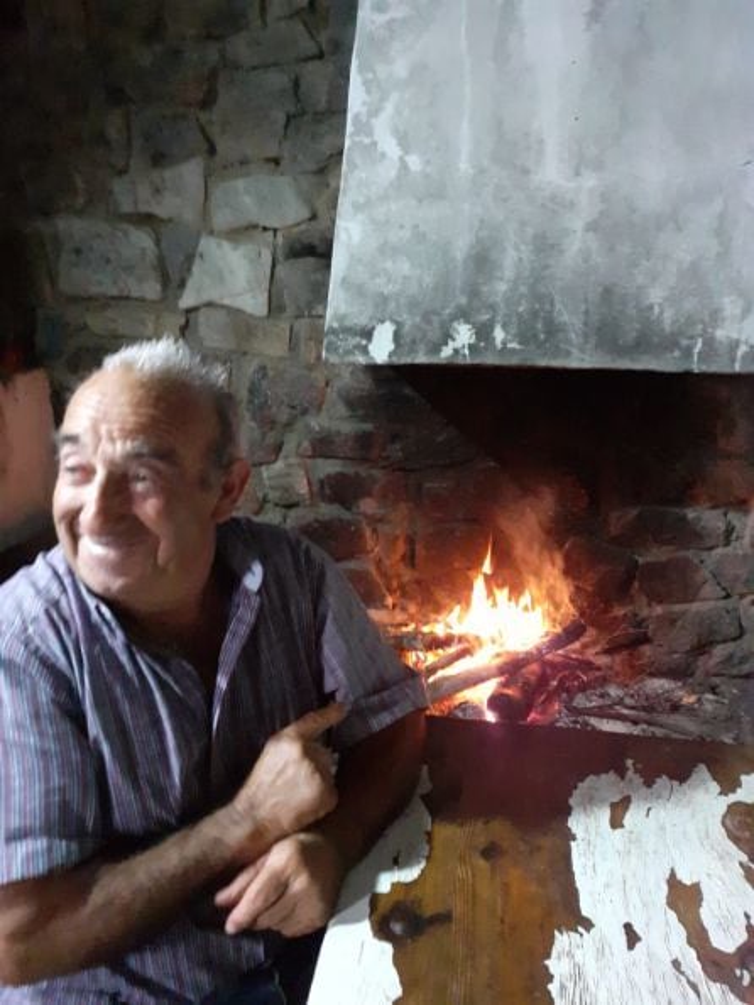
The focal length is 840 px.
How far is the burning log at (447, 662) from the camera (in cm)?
240.0
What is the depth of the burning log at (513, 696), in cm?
225.8
